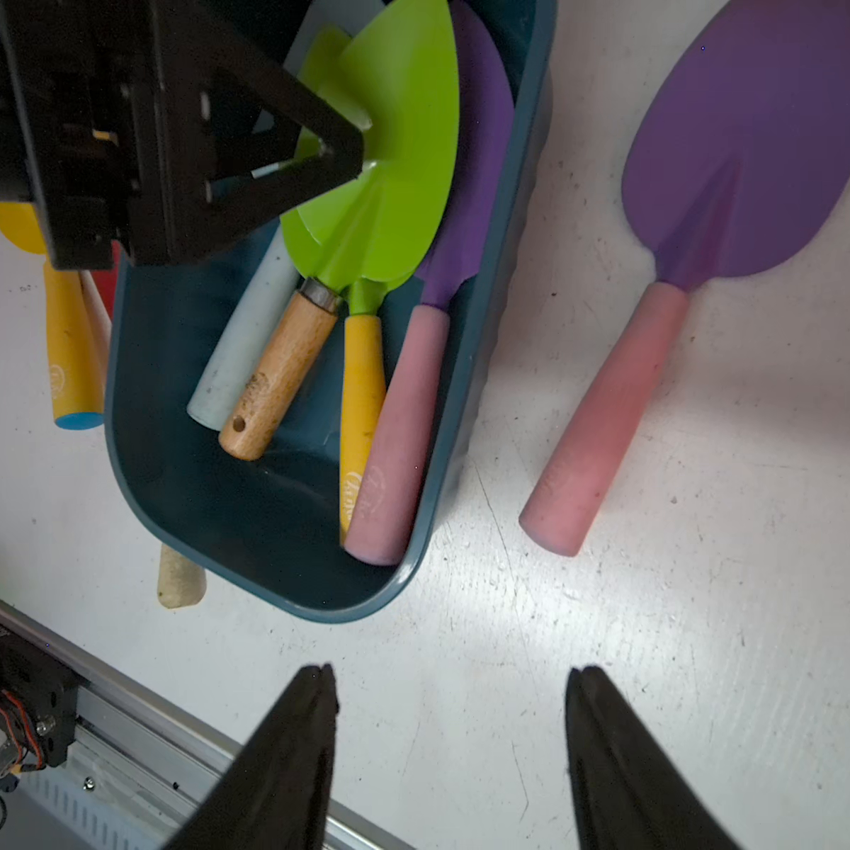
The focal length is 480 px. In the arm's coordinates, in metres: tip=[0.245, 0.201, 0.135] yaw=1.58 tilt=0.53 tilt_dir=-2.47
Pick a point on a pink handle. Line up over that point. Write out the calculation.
Pink handle: pixel (560, 511)
Spot straight below the gripper: (545, 556)
Offset right in the picture ≈ 0.005 m
Offset up in the picture ≈ 0.017 m
Picture right, in the arm's axes = (cos(yaw), sin(yaw)) = (cos(1.58), sin(1.58)) = (-0.009, 1.000)
Picture up, in the arm's axes = (-sin(yaw), cos(yaw)) = (-1.000, -0.009)
Move = offset right × picture right + offset up × picture up = 0.005 × (-0.009, 1.000) + 0.017 × (-1.000, -0.009) = (-0.017, 0.005) m
Target = tip + move = (0.245, 0.201) + (-0.017, 0.005) = (0.228, 0.206) m
Length of the move = √((-0.017)² + 0.005²) = 0.018 m
Lined up already (within 0.02 m)? 0.018 < 0.02, so yes
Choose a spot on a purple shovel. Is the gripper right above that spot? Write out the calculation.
Purple shovel: pixel (744, 154)
Spot straight below the gripper: (545, 556)
Offset right in the picture ≈ 0.066 m
Offset up in the picture ≈ 0.140 m
Picture right, in the arm's axes = (cos(yaw), sin(yaw)) = (cos(1.58), sin(1.58)) = (-0.009, 1.000)
Picture up, in the arm's axes = (-sin(yaw), cos(yaw)) = (-1.000, -0.009)
Move = offset right × picture right + offset up × picture up = 0.066 × (-0.009, 1.000) + 0.140 × (-1.000, -0.009) = (-0.141, 0.065) m
Target = tip + move = (0.245, 0.201) + (-0.141, 0.065) = (0.104, 0.266) m
Length of the move = √((-0.141)² + 0.065²) = 0.155 m
Lined up (within 0.02 m)? 0.155 ≥ 0.02, so no
